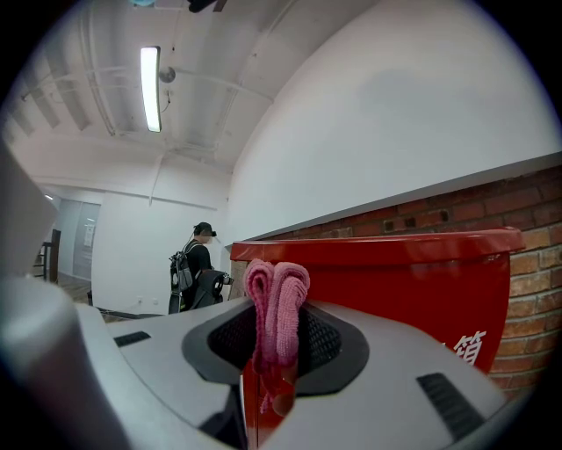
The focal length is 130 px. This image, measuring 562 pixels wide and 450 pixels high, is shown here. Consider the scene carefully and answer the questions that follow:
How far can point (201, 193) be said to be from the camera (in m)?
2.336

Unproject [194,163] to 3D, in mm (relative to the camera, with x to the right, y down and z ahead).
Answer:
(-1707, -1395, 2297)

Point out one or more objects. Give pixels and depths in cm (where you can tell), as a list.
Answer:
- cloth [275,304]: 8.2 cm
- box [403,282]

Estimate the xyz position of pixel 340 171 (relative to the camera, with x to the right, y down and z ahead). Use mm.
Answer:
(246, -231, 466)

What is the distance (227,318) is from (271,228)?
2.717 ft

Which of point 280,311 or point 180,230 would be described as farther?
point 180,230

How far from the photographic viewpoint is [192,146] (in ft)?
6.796

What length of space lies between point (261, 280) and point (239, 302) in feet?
0.076

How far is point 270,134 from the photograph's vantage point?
3.846ft

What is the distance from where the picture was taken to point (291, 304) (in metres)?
0.080

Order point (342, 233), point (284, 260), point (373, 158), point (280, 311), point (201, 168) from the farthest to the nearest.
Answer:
point (201, 168) > point (342, 233) > point (373, 158) > point (284, 260) > point (280, 311)

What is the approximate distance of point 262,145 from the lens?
4.225ft

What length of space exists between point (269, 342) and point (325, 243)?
0.091 m

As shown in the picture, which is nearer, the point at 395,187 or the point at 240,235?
the point at 395,187

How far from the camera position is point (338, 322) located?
64 mm

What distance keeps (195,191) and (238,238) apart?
5.183 feet

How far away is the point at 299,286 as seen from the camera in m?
0.083

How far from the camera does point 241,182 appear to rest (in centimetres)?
187.5
